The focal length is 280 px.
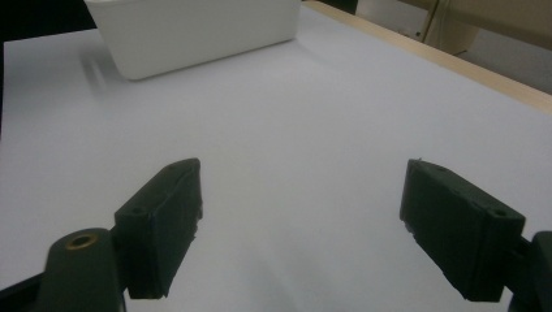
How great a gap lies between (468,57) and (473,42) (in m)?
0.228

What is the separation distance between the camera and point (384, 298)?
17.1 cm

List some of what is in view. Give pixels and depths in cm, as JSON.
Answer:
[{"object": "bin", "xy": [195, 33], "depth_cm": 34.4}]

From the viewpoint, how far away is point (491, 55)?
2010 mm

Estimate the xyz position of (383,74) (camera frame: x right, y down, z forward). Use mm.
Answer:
(141, -106, 369)

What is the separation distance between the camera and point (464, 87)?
34.8cm

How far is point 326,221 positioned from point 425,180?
128 millimetres

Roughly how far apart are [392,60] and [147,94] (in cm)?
32.7

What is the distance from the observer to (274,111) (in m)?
0.309

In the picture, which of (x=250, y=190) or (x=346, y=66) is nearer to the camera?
(x=250, y=190)

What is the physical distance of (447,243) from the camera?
8.0 centimetres

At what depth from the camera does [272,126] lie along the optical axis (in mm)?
289

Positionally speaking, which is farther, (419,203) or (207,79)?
(207,79)

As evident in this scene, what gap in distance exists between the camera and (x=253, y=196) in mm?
226

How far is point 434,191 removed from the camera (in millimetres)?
84

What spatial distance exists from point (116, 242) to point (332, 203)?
0.584ft

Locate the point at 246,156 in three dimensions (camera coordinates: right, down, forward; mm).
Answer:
(-26, 1, 259)

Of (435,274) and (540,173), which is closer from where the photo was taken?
(435,274)
